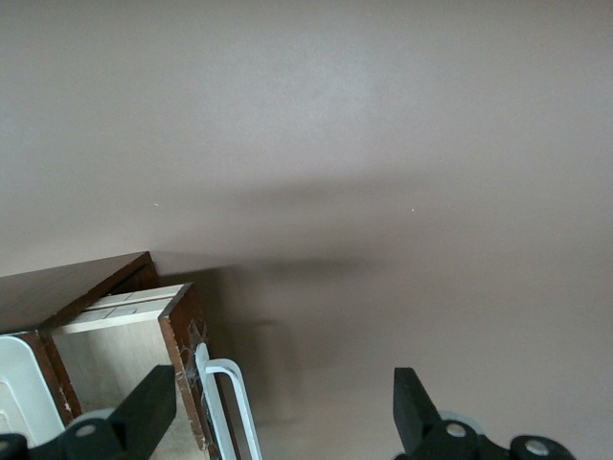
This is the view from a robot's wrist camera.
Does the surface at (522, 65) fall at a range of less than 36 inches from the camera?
yes

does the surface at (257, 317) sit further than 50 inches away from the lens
no

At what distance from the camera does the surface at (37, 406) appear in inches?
roughly 11.7 inches

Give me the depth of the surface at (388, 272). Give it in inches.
roughly 19.8 inches

